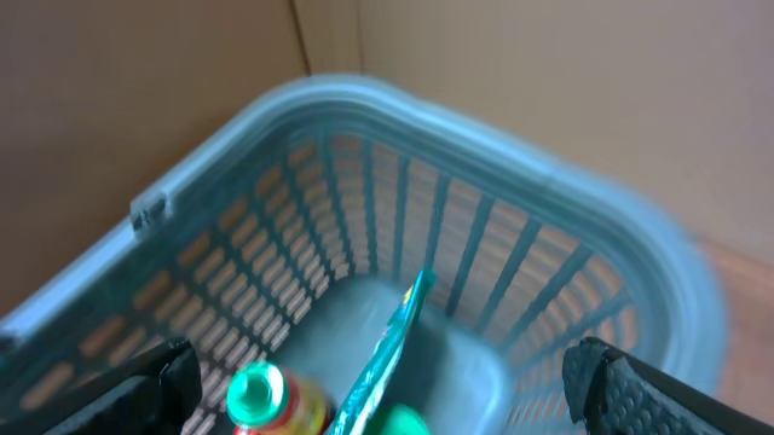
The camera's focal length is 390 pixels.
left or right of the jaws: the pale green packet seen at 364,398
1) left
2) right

1)

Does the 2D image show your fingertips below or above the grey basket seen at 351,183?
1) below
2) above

1)

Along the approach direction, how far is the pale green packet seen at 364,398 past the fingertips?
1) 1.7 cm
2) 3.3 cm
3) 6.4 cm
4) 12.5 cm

4)

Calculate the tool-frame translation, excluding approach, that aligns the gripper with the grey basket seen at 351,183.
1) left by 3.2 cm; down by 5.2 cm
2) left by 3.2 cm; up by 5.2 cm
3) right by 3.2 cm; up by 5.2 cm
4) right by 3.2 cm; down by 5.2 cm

1)

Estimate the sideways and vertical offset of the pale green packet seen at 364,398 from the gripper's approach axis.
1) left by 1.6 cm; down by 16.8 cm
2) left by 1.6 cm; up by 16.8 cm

1)

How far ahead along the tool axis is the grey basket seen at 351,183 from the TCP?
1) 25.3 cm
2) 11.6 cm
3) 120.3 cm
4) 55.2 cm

1)

